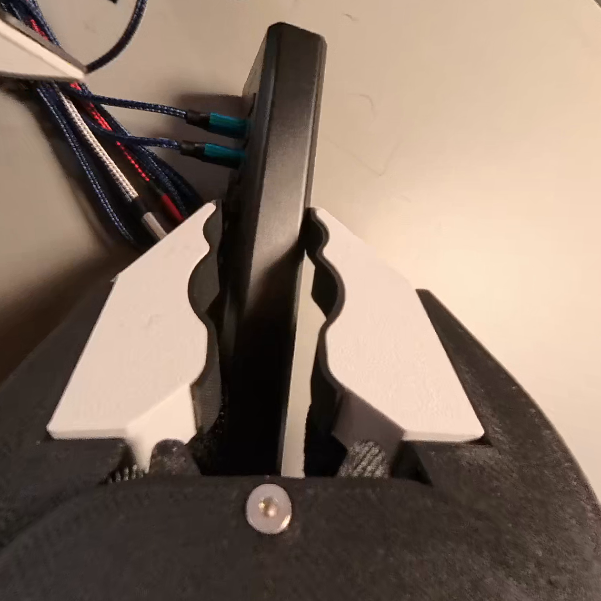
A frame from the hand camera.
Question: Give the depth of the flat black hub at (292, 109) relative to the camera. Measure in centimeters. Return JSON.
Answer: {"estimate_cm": 13}

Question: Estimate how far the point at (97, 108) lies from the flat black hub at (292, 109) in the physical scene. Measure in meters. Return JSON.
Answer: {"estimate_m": 0.09}

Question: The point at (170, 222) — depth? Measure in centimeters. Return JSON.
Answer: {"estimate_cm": 16}

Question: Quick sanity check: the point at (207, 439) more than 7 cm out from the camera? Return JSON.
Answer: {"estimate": true}

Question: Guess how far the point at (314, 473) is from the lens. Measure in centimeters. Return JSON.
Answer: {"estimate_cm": 17}

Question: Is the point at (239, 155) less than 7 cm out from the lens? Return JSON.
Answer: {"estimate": false}

